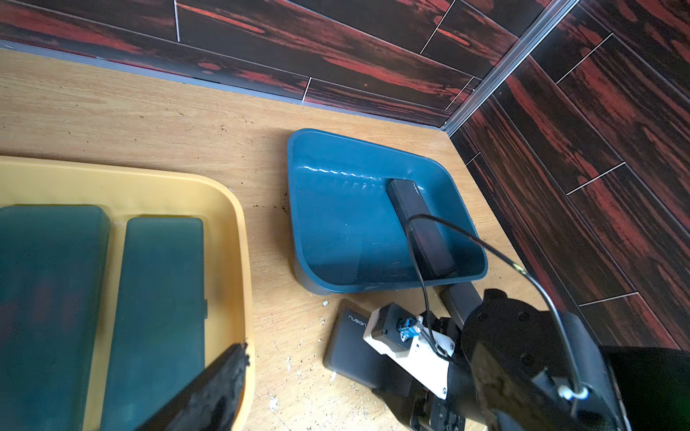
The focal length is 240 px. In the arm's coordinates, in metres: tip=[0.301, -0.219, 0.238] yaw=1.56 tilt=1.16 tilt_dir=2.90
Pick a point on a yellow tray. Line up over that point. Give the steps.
Yellow tray: pixel (239, 223)
Where the gripper would land: (253, 388)
Offset right in the picture ≈ -0.058 m
Offset up in the picture ≈ 0.134 m
Picture right, in the arm's axes = (cos(yaw), sin(yaw)) = (cos(1.56), sin(1.56)) = (0.011, 1.000)
Picture up, in the arm's axes = (-sin(yaw), cos(yaw)) = (-1.000, 0.011)
Move = offset right * picture right + offset up * picture up = -0.058 * (0.011, 1.000) + 0.134 * (-1.000, 0.011) = (-0.135, -0.057) m
Target = tip + move = (0.301, -0.219) + (-0.135, -0.057) = (0.166, -0.276) m
Length of the move = sqrt((-0.135)^2 + (-0.057)^2) = 0.147 m
Lined up before moving (within 0.02 m)? 0.147 >= 0.02, so no
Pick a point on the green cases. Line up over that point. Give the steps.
Green cases: pixel (161, 299)
Where the gripper would land: (253, 388)
Offset right in the picture ≈ -0.106 m
Offset up in the picture ≈ 0.064 m
Picture right, in the arm's axes = (cos(yaw), sin(yaw)) = (cos(1.56), sin(1.56)) = (0.011, 1.000)
Picture up, in the arm's axes = (-sin(yaw), cos(yaw)) = (-1.000, 0.011)
Move = offset right * picture right + offset up * picture up = -0.106 * (0.011, 1.000) + 0.064 * (-1.000, 0.011) = (-0.065, -0.105) m
Target = tip + move = (0.301, -0.219) + (-0.065, -0.105) = (0.236, -0.324) m
Length of the move = sqrt((-0.065)^2 + (-0.105)^2) = 0.123 m
Lined up before moving (within 0.02 m)? 0.123 >= 0.02, so no
